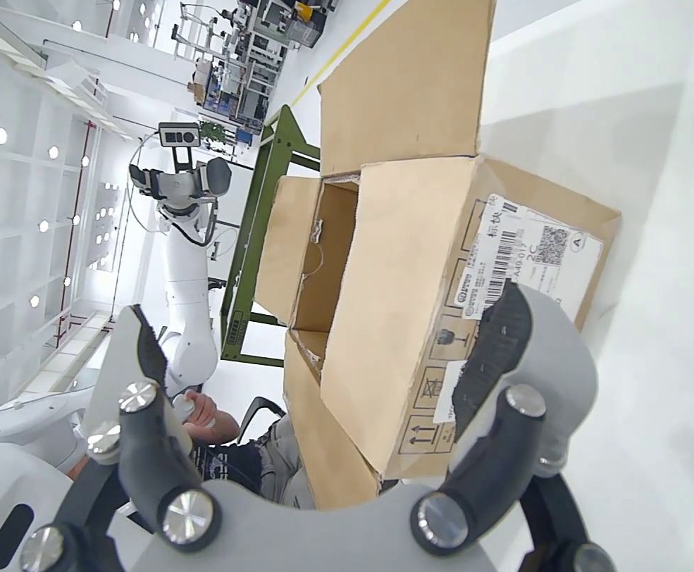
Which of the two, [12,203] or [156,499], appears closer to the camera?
[156,499]

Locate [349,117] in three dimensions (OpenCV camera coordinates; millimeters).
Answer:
(1, -186, 368)

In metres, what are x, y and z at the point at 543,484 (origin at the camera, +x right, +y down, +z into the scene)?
(0.045, 0.046, 0.075)

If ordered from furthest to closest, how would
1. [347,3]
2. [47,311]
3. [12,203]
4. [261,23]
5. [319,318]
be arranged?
[47,311], [12,203], [261,23], [347,3], [319,318]

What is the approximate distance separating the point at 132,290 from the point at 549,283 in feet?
24.221

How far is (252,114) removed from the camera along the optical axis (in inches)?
208.13

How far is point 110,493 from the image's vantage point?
0.069m

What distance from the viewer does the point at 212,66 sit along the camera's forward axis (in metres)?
5.009

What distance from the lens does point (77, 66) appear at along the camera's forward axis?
446.6 cm

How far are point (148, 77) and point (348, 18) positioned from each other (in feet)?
12.446

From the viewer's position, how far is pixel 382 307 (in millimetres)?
271

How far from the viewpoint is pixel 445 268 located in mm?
219

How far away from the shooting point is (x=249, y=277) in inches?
35.59

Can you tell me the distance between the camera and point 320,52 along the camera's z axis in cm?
354.5

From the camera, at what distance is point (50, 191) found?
5.502 metres

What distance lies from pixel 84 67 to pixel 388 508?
22.582 feet

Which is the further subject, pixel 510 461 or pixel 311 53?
pixel 311 53

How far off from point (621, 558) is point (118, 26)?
8103 mm

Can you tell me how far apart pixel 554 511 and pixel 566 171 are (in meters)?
0.338

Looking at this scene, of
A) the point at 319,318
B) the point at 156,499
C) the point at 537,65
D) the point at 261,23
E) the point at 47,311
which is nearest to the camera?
the point at 156,499

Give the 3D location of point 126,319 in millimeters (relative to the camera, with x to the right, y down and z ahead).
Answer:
(-72, 11, 102)

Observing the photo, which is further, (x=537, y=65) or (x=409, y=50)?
(x=537, y=65)

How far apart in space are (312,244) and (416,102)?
271mm
